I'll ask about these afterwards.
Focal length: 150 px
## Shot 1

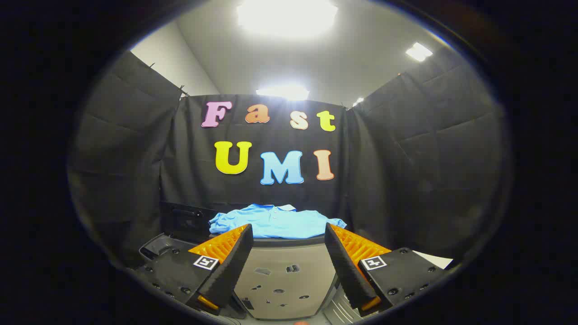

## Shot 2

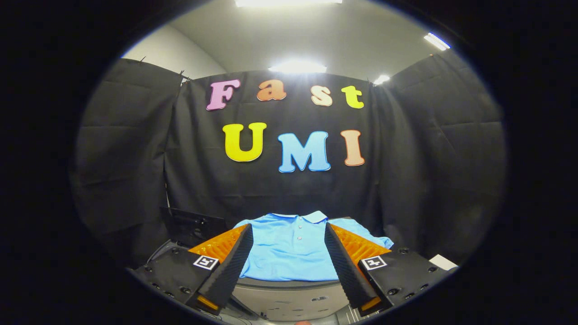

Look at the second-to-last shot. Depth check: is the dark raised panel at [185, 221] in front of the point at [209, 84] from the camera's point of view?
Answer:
yes
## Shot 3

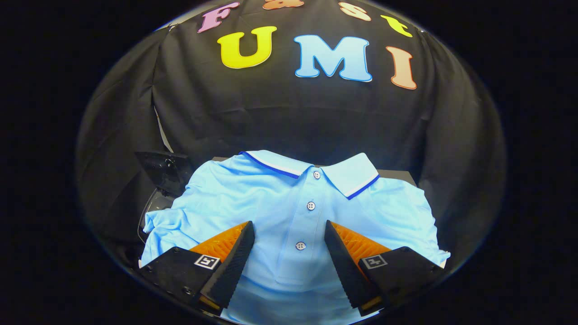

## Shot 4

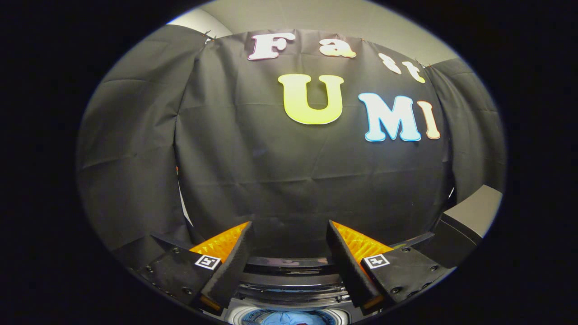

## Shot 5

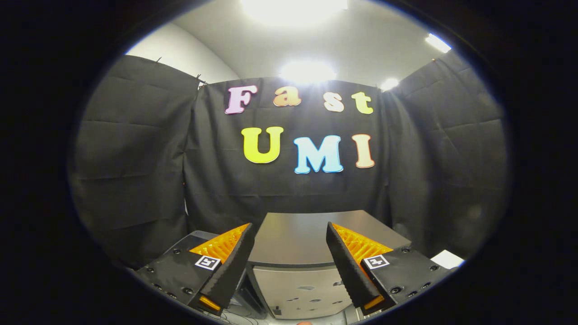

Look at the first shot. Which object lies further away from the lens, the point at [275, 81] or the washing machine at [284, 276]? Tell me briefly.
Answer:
the point at [275, 81]
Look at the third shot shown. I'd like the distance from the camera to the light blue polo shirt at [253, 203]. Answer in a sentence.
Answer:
The camera is 0.16 m from the light blue polo shirt at [253, 203].
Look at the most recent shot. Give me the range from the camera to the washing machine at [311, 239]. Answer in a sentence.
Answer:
It's 0.31 m away.
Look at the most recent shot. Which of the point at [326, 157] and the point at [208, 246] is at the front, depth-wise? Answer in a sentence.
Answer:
The point at [208, 246] sits closer.
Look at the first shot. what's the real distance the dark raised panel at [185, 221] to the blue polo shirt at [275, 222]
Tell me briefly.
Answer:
Looks like 0.46 m.
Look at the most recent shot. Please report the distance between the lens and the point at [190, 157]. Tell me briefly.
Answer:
0.96 m or so.
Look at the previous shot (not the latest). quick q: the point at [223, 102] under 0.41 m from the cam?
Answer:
no
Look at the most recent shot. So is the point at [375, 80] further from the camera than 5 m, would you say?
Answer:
no
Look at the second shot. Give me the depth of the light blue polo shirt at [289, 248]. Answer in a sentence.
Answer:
It's roughly 0.28 m from the lens.
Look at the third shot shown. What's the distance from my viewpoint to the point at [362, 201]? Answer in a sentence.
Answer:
The camera is 0.16 m from the point at [362, 201].
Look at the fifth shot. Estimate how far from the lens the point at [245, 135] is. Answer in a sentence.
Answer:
The depth is 1.11 m.
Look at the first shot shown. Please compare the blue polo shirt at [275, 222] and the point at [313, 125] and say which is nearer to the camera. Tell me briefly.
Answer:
The blue polo shirt at [275, 222], I think.
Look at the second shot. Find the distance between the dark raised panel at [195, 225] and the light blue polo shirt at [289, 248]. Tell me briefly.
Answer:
Best guess: 0.40 m.
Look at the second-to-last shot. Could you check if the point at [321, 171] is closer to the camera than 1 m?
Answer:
yes
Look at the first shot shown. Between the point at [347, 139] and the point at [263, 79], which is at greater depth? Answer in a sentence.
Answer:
I think the point at [263, 79].
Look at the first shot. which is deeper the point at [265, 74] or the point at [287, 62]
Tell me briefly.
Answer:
The point at [265, 74].
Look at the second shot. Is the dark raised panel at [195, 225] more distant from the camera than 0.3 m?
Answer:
yes
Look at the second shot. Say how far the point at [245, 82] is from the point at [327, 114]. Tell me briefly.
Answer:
~0.75 m
